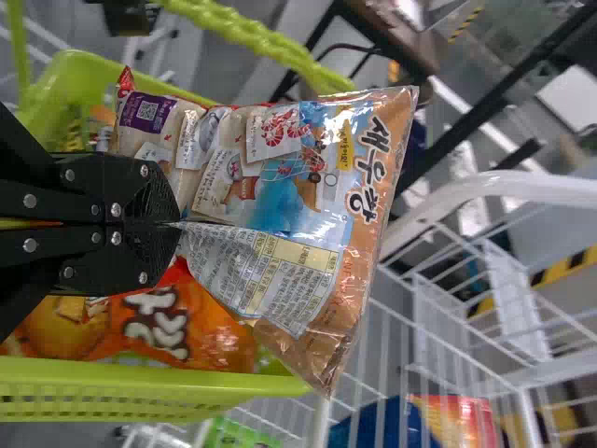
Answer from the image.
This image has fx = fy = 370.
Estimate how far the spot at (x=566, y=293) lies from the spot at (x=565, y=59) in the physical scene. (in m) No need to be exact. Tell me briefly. Around 1.0 m.
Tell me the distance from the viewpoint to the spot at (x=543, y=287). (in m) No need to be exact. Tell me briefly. About 1.7 m from the camera.
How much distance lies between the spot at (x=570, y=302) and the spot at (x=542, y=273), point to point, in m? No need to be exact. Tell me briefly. Around 0.2 m, point to point.
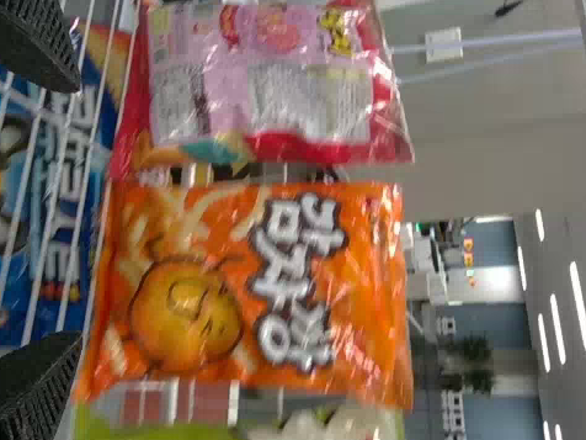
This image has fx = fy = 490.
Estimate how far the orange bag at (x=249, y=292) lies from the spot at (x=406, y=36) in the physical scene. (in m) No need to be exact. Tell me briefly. Around 1.7 m.
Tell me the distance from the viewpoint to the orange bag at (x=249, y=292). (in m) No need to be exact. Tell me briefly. About 0.3 m from the camera.
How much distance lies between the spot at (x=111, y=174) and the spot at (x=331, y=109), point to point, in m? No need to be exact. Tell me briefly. Around 0.2 m, point to point.
